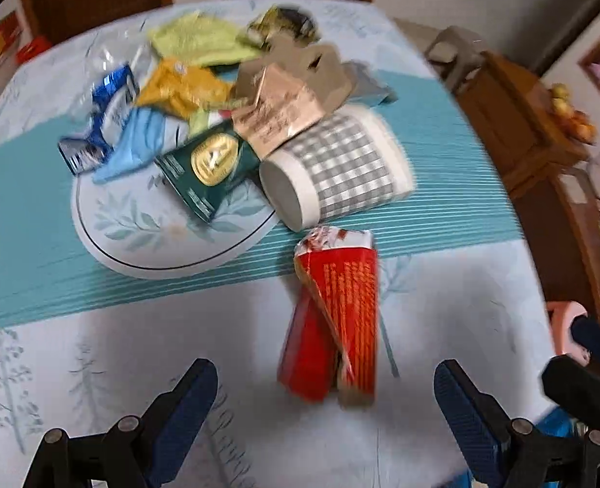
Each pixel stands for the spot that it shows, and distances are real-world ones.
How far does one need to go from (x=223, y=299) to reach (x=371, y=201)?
112 mm

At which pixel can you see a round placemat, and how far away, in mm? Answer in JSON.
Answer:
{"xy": [148, 240], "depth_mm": 191}

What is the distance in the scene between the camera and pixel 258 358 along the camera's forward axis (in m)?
0.171

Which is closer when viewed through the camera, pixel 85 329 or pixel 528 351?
pixel 85 329

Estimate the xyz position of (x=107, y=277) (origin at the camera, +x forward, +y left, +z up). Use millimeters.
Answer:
(177, 136, -19)

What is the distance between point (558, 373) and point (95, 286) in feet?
0.837

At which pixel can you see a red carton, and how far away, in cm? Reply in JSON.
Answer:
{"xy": [333, 328], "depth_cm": 14.4}

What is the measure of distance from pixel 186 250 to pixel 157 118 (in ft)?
0.423

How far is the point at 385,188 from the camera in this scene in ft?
0.604

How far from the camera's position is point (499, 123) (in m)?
0.902

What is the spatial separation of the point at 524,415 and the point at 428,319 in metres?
0.136

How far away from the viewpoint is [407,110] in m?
0.276

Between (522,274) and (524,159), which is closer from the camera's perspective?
(522,274)

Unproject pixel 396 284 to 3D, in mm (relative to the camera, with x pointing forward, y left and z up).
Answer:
(201, -67, -28)

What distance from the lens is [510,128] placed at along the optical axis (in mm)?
859

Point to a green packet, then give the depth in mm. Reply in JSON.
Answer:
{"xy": [209, 170], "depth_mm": 170}

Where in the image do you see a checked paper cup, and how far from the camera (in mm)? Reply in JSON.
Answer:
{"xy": [338, 172], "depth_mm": 174}

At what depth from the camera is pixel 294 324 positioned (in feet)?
0.536

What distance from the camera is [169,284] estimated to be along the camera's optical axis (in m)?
0.181

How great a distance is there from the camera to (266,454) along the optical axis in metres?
0.148

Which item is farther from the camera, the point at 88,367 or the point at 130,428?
the point at 88,367
